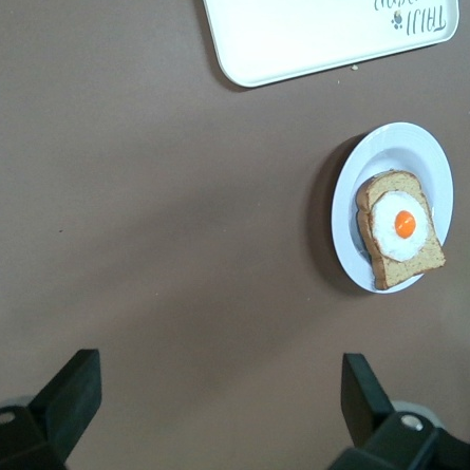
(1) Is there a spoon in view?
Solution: No, there isn't.
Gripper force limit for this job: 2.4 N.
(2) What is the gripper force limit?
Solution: The gripper force limit is 2.4 N.
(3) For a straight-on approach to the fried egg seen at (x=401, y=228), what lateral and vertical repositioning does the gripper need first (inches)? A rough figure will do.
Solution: right by 8 inches / up by 1 inch
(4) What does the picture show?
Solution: A fried egg on bread sits on a white plate on a brownish surface, with part of a white printed tray at the top and two dark gripper fingers at the bottom.
